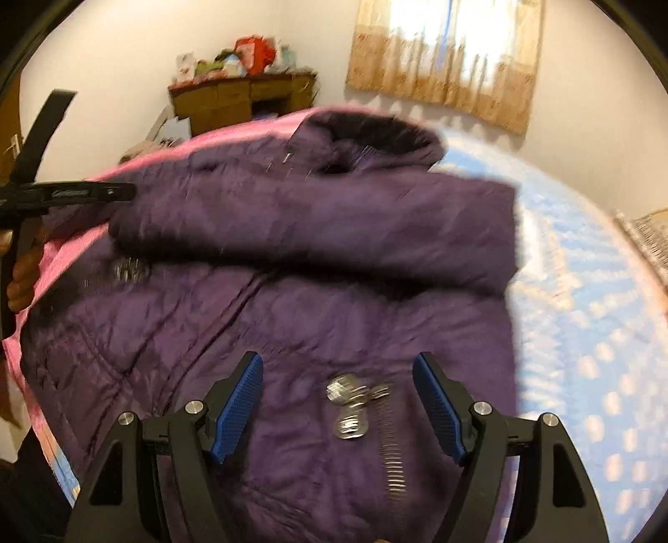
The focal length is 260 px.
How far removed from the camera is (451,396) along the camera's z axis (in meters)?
0.079

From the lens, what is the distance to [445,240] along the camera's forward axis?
6.97 inches

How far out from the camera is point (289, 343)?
0.148 m

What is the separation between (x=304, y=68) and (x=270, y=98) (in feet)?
1.874

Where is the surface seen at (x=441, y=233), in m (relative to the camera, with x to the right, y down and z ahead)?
(0.078, -0.040, 0.177)

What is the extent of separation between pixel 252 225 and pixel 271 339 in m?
0.087

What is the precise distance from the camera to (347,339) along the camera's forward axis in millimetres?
157

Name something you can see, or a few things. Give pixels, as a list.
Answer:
- bed (584, 293)
- window (450, 54)

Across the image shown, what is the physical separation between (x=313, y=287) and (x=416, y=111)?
2.126 metres

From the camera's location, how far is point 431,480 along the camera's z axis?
0.310 ft

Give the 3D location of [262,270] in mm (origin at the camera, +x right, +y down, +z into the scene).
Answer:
(-56, -14, 188)

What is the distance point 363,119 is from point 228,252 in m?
0.368

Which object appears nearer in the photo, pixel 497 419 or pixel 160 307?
pixel 497 419

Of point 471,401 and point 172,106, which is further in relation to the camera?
point 172,106

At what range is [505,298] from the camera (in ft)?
0.627

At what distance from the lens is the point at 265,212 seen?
18.2 cm

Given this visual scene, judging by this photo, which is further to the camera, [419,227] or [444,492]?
[419,227]

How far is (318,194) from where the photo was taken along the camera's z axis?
0.184 m
